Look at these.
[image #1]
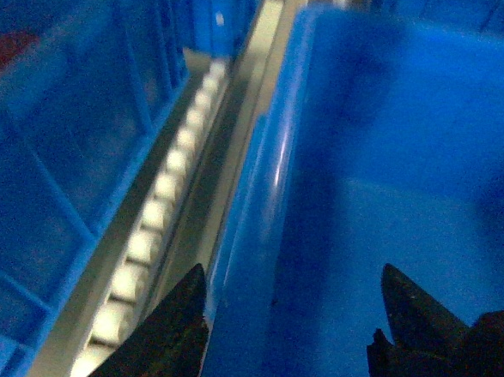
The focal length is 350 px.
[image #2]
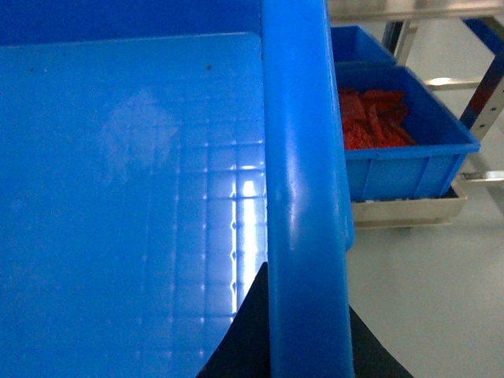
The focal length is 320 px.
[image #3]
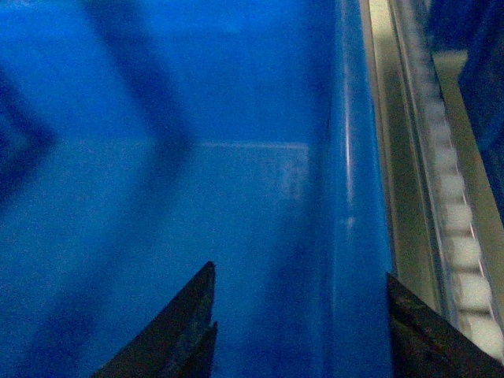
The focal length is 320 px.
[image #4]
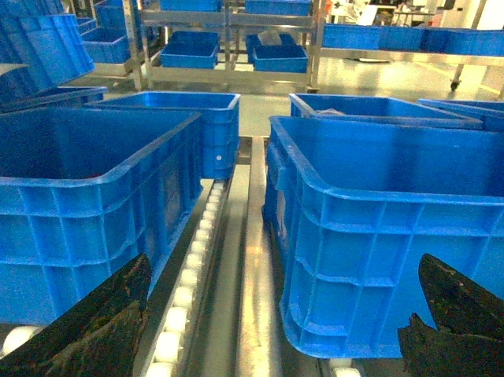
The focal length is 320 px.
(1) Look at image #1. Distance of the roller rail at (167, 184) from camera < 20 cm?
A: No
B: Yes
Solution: A: No
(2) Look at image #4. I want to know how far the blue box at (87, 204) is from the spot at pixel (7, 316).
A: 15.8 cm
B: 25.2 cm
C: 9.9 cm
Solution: A: 15.8 cm
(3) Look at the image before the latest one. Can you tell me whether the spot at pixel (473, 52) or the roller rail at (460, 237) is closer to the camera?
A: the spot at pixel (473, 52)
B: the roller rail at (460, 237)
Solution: B: the roller rail at (460, 237)
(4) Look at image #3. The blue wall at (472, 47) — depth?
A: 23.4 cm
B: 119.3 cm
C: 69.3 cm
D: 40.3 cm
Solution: D: 40.3 cm
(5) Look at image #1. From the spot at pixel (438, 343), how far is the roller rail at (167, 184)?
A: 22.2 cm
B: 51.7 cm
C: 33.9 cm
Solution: C: 33.9 cm
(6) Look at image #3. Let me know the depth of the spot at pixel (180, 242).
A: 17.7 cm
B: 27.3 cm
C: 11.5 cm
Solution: B: 27.3 cm
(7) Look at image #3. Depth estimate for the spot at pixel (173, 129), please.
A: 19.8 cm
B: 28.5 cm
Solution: B: 28.5 cm
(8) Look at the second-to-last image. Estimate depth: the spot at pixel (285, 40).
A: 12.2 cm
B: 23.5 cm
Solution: B: 23.5 cm
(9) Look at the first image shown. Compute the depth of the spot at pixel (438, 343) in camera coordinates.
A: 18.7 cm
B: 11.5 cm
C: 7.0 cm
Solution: C: 7.0 cm
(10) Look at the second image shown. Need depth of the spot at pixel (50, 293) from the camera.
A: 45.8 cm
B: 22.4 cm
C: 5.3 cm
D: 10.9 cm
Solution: B: 22.4 cm
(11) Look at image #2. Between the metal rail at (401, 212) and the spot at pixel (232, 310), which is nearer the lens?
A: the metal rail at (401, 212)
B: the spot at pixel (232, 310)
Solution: B: the spot at pixel (232, 310)
